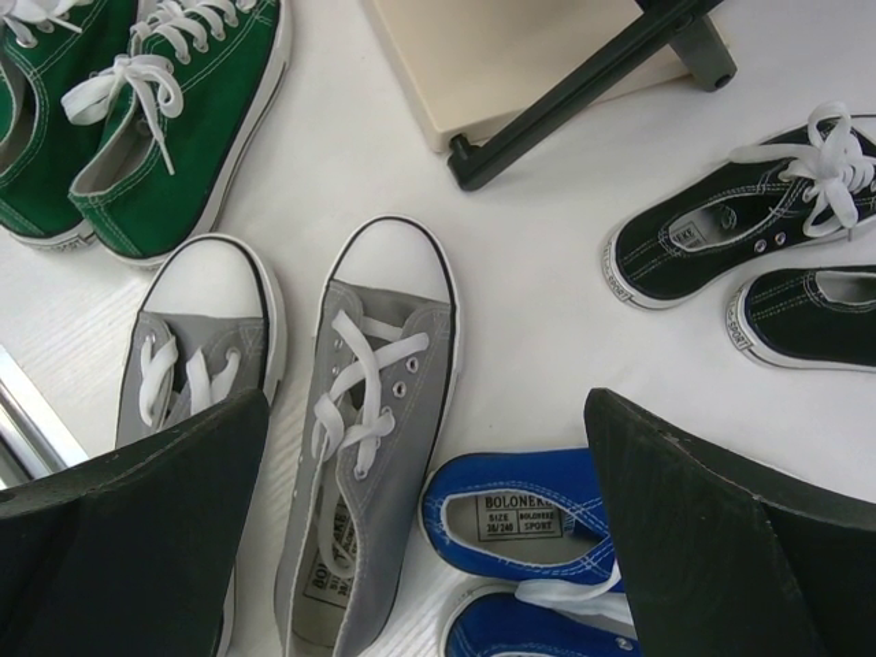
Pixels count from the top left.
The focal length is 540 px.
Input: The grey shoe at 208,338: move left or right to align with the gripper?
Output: right
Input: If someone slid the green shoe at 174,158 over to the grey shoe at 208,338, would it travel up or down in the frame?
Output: down
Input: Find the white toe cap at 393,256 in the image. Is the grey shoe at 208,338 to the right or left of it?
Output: left
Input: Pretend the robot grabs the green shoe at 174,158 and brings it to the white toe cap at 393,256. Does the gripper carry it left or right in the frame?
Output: right
